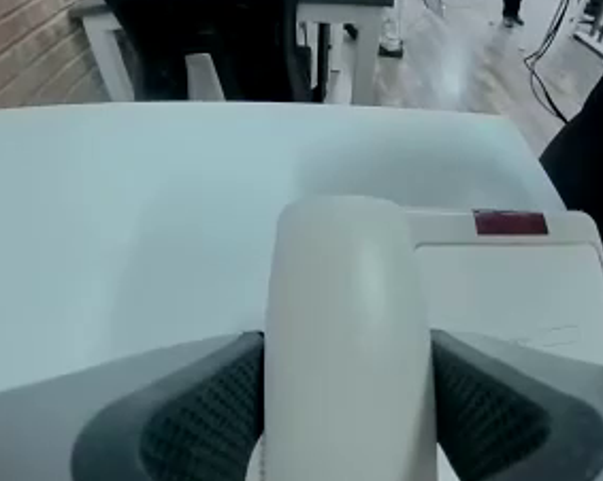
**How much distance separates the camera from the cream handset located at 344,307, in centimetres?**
The camera is 9.4cm from the cream handset located at 344,307.

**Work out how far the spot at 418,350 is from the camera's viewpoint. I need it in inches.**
Close to 3.6in.

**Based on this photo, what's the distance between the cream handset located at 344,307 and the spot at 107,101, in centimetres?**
Roughly 106.9cm in a straight line.

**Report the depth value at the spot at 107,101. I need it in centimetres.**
Estimated at 86.0cm.

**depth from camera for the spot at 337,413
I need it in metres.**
0.084m or so.

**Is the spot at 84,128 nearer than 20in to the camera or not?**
yes

